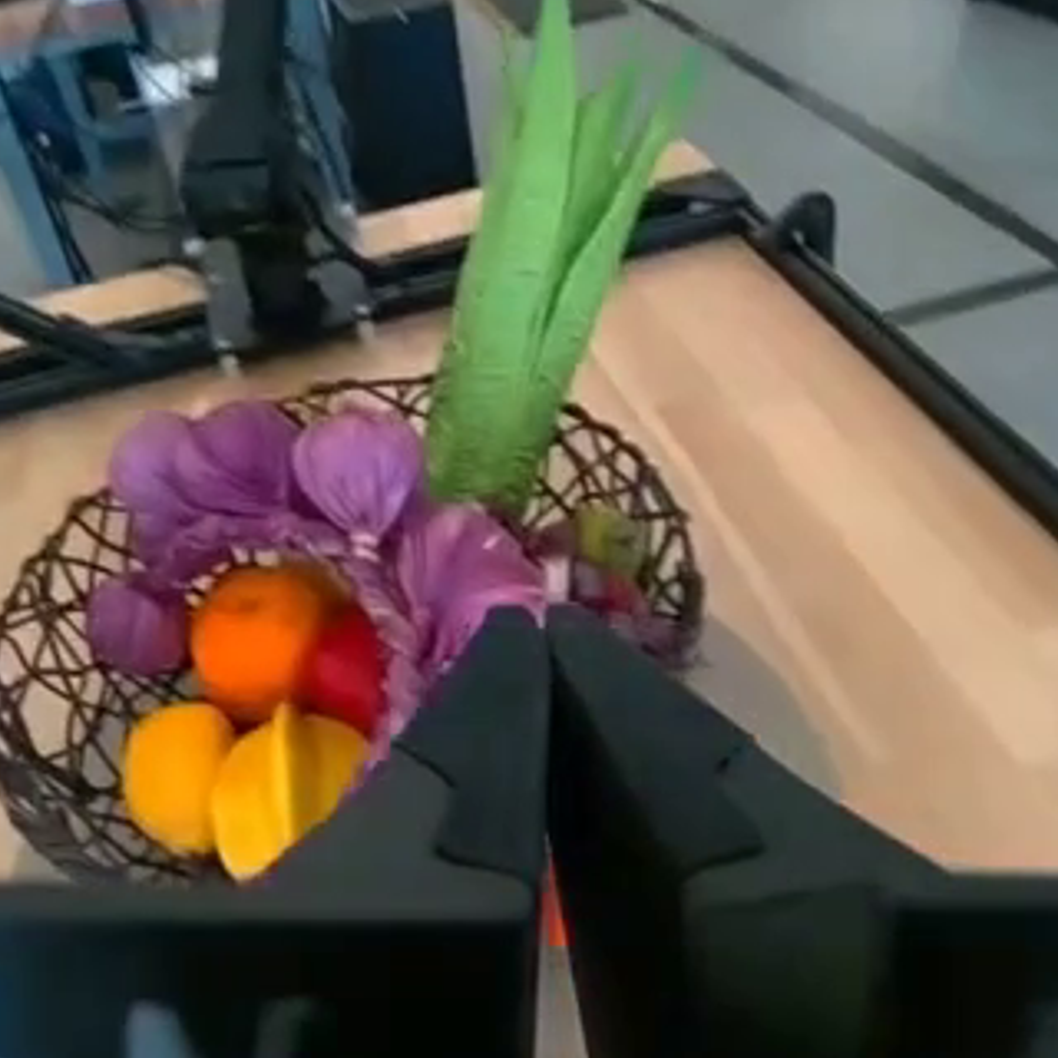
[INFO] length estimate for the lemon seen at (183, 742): 2.5 inches
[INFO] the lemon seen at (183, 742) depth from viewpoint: 18.9 inches
